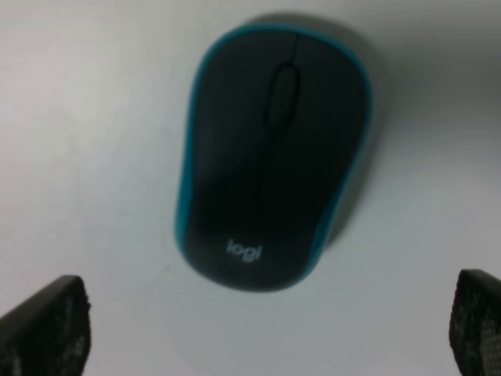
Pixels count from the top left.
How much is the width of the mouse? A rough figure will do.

approximately 57 mm

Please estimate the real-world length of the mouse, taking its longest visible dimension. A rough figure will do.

approximately 92 mm

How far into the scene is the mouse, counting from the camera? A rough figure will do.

approximately 145 mm

